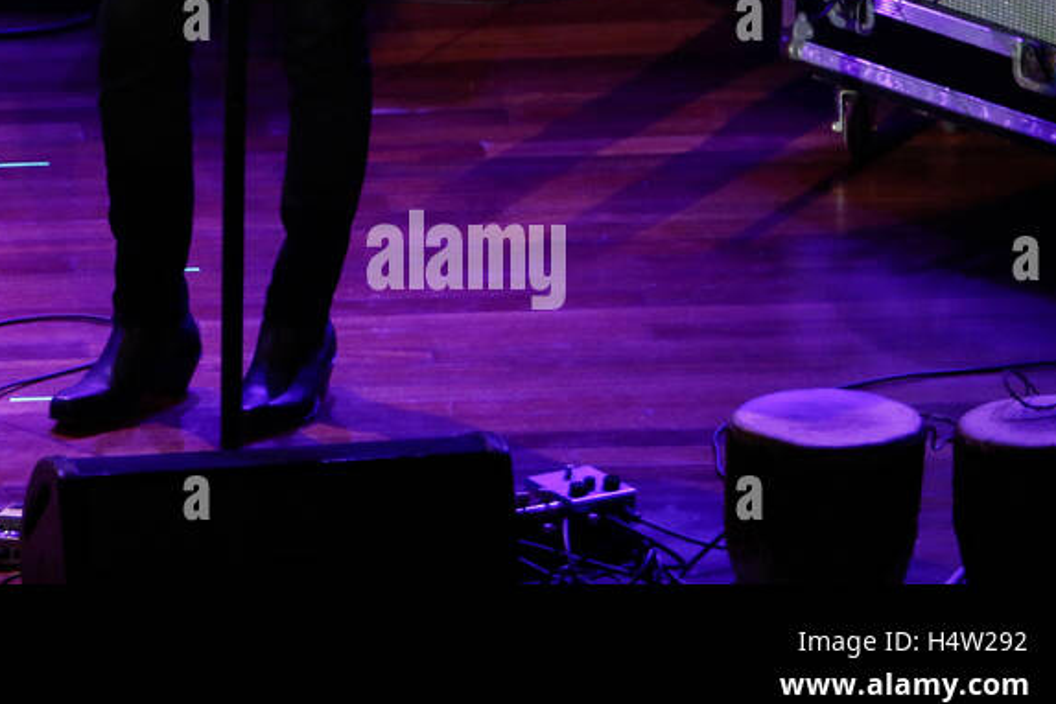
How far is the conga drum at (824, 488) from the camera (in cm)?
856.2
